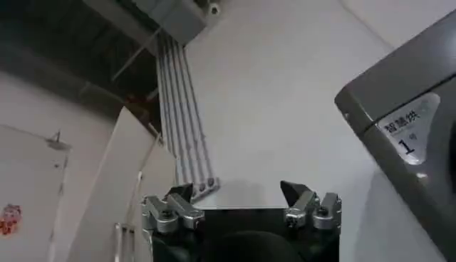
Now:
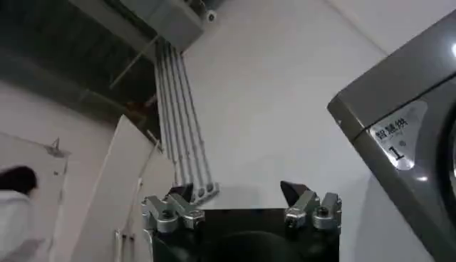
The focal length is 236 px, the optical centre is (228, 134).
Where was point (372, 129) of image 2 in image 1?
[381, 123]
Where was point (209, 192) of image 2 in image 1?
[210, 187]
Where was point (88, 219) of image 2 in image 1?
[88, 211]
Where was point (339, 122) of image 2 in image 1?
[346, 115]
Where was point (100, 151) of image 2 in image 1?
[101, 144]
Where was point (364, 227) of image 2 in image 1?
[366, 224]
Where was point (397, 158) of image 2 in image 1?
[407, 152]
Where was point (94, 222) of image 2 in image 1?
[94, 214]
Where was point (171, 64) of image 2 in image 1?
[173, 58]
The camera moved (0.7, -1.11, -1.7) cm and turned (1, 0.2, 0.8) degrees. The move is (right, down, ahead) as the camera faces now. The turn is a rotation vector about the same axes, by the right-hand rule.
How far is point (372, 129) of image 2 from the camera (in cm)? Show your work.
Match in image 1: (381, 123)
Lens distortion: small
Without the rotation = (381, 123) rotated by (-1, -0.2, -0.8) degrees = (380, 125)
Shift in x = 380 − 372 = 8 px, too small to triangulate
Depth ≈ 56.0 cm
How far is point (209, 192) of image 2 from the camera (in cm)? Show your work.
Match in image 1: (210, 187)
Lens distortion: small
Without the rotation = (210, 187) rotated by (-1, -0.2, -0.8) degrees = (210, 192)
Shift in x = 210 − 209 = 1 px, too small to triangulate
Depth ≈ 185.2 cm
